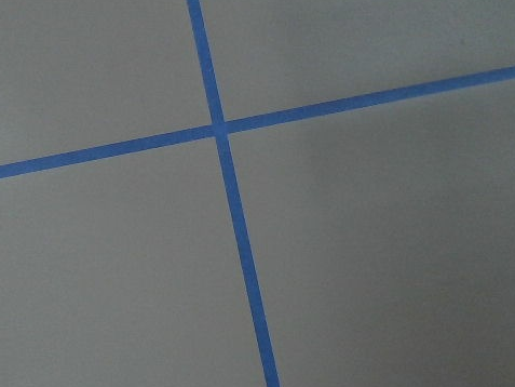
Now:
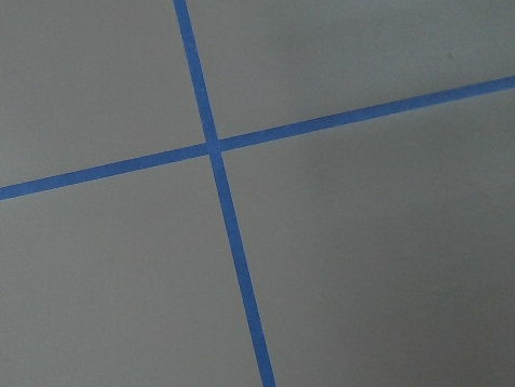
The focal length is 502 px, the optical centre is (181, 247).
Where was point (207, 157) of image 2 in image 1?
[213, 139]
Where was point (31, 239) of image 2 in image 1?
[32, 218]
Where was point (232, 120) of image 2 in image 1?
[239, 103]
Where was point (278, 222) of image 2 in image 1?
[283, 206]
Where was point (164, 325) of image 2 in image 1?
[166, 309]
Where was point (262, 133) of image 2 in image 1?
[270, 116]
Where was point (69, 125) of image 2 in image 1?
[73, 103]
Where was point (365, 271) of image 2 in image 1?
[370, 259]
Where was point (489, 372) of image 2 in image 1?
[493, 363]
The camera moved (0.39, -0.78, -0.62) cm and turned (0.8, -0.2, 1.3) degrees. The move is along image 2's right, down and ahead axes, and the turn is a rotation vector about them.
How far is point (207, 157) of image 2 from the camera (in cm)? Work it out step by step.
Same point in image 1: (213, 139)
Lens distortion: small
Corrected for the turn = (213, 139) rotated by (-0.8, 0.2, -1.3) degrees = (212, 146)
Shift in y = 146 - 157 = -11 px
Pixels from centre = 146 - 247 = -101 px
Depth = (focal length * move down - pixels from centre * move ahead) / shift = (502 * (-0.78) - (-101) * (-0.62)) / (-11) = (-391.56 - 62.62) / (-11) = -454.18 / (-11) = 41.3 cm
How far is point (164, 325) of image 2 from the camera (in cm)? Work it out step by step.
Same point in image 1: (166, 309)
Lens distortion: small
Corrected for the turn = (166, 309) rotated by (-0.8, 0.2, -1.3) degrees = (169, 316)
Shift in y = 316 - 325 = -9 px, too small to triangulate
Depth ≈ 39.7 cm
